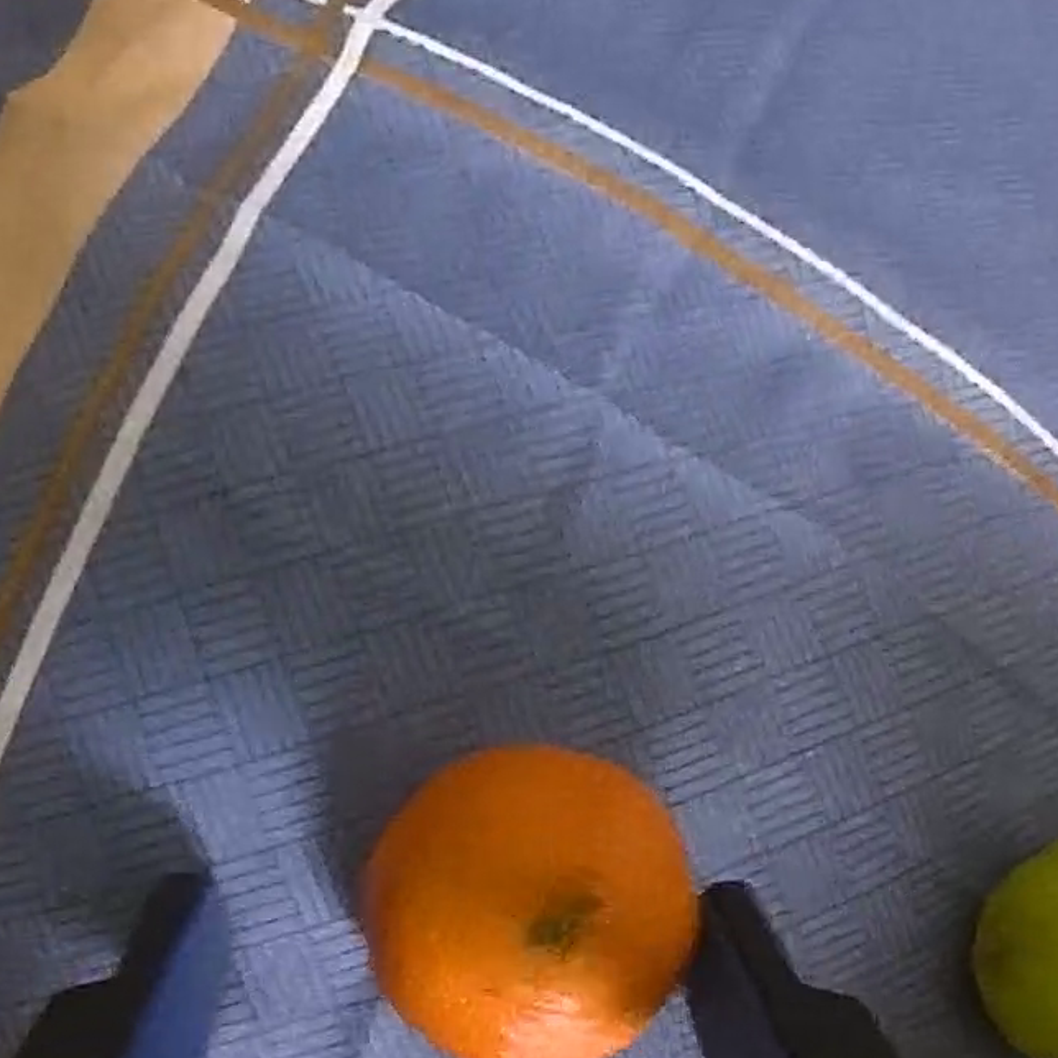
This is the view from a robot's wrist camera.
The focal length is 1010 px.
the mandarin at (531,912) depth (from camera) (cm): 9.8
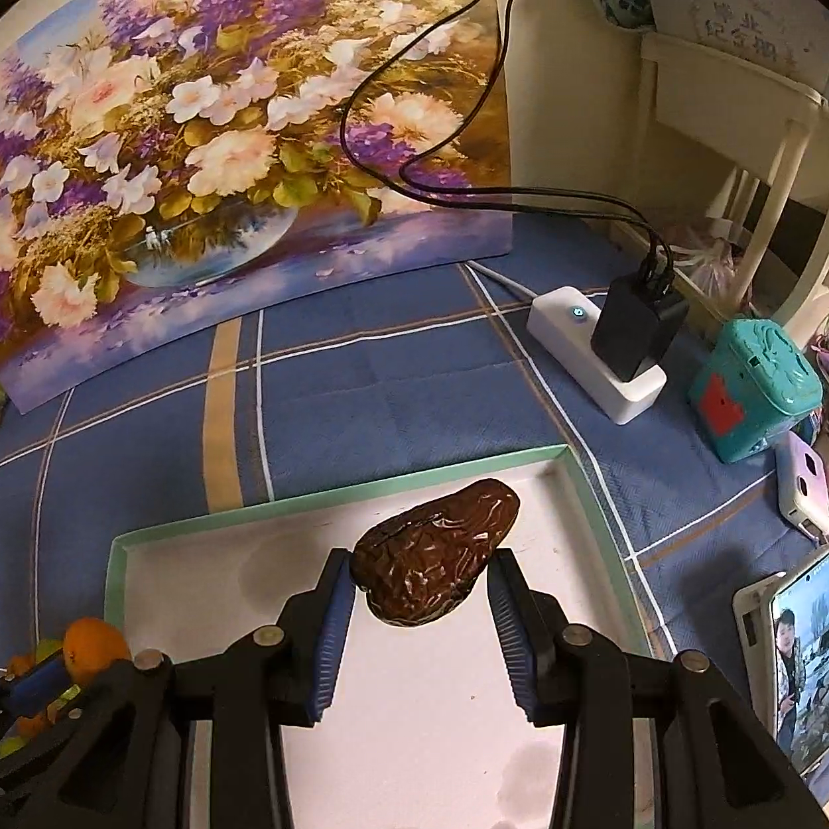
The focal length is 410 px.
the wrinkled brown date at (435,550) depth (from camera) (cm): 10.8
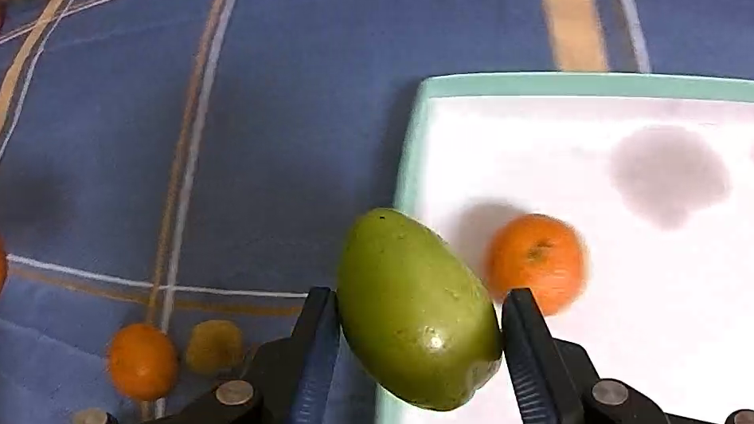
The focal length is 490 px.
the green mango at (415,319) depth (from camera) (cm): 10.4
